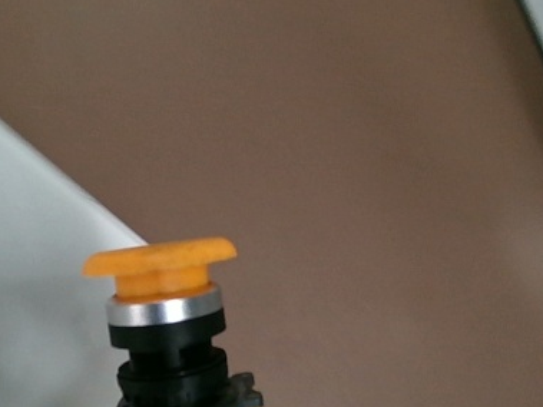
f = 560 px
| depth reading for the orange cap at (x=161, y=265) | 5.1 inches |
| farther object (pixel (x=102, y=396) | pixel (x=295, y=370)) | pixel (x=295, y=370) |
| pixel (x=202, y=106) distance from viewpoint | 21.1 inches |
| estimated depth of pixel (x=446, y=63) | 23.1 inches |
